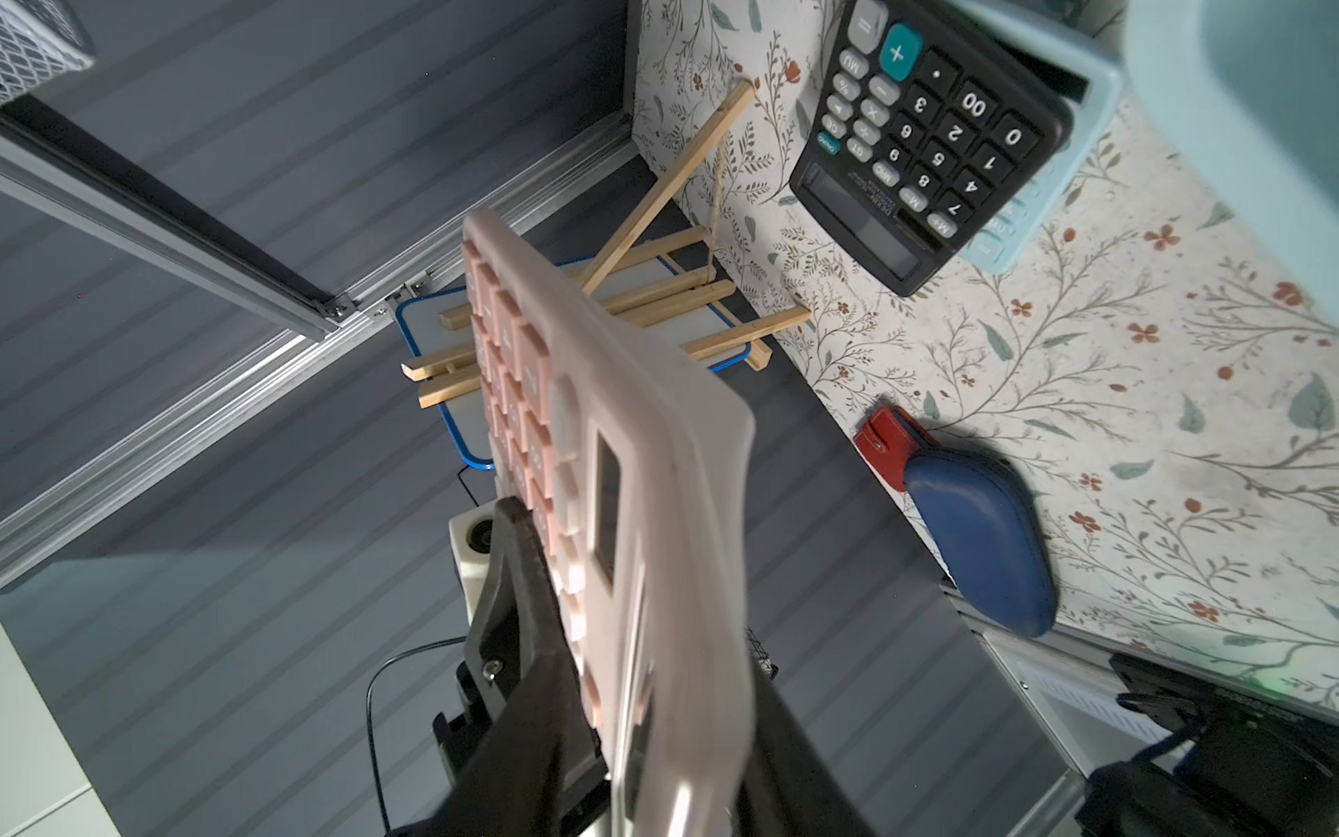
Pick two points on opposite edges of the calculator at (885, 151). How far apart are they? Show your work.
Real size ≈ 14.1 cm
Edges: (820, 223), (989, 38)
Size in pixels = sqrt((989 - 820)^2 + (223 - 38)^2) = 251 px
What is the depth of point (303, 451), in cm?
57.9
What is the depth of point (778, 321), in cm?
49.9
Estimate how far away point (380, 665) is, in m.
0.56
